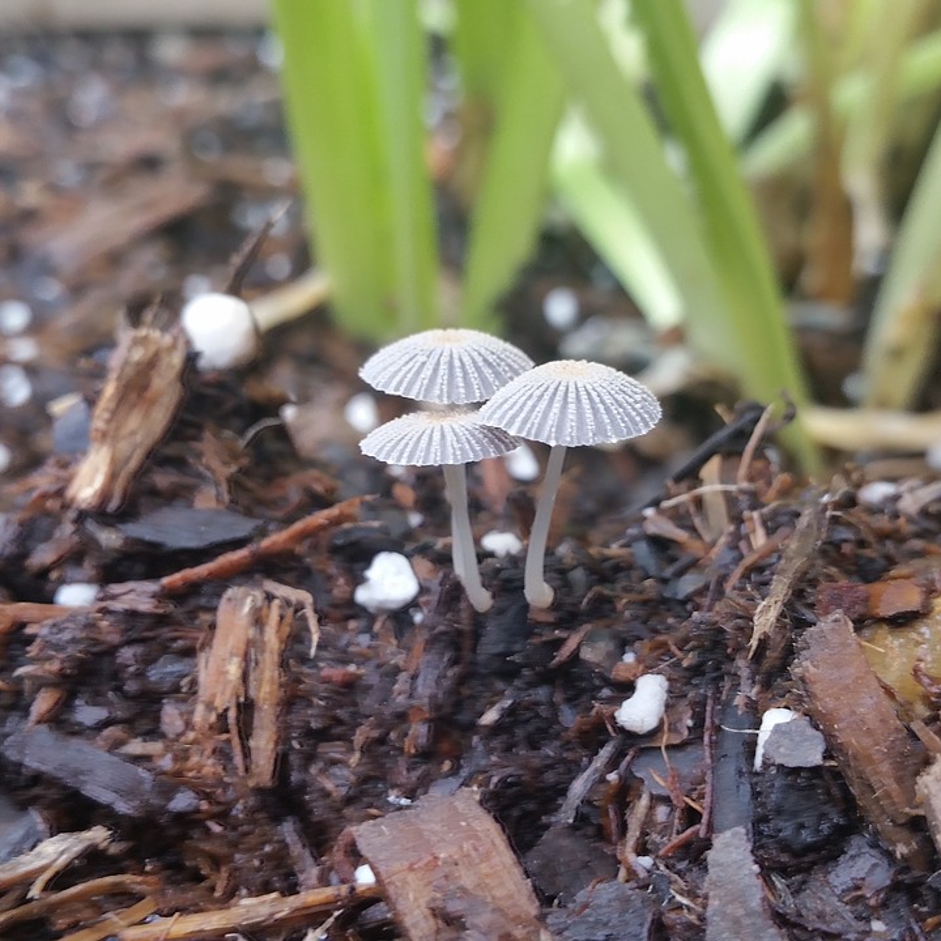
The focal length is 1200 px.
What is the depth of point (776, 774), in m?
0.107
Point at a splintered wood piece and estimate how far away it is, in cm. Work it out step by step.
Location: (863, 732)
Edges: (818, 621), (916, 859)
Size in pixels = sqrt((916 - 818)**2 + (859 - 621)**2) = 257 px
Real size ~ 2.3 cm
Distance from the camera = focal length * real size / size in pixels = 1200 * 2.3 / 257 = 10.7 cm
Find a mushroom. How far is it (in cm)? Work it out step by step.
Location: (565, 426)
Edges: (527, 600), (591, 362)
Size in pixels = sqrt((591 - 527)**2 + (600 - 362)**2) = 246 px
Real size ~ 2.2 cm
Distance from the camera = focal length * real size / size in pixels = 1200 * 2.2 / 246 = 10.7 cm
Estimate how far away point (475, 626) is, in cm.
12.4
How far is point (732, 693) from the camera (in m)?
0.115
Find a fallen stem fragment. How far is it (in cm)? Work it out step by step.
Location: (252, 915)
Edges: (119, 939), (379, 891)
Size in pixels = sqrt((379 - 119)**2 + (939 - 891)**2) = 264 px
Real size ~ 2.3 cm
Distance from the camera = focal length * real size / size in pixels = 1200 * 2.3 / 264 = 10.5 cm
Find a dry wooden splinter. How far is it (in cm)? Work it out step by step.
Location: (131, 412)
Edges: (92, 510), (164, 315)
Size in pixels = sqrt((164 - 92)**2 + (510 - 315)**2) = 208 px
Real size ~ 2.3 cm
Distance from the camera = focal length * real size / size in pixels = 1200 * 2.3 / 208 = 13.3 cm
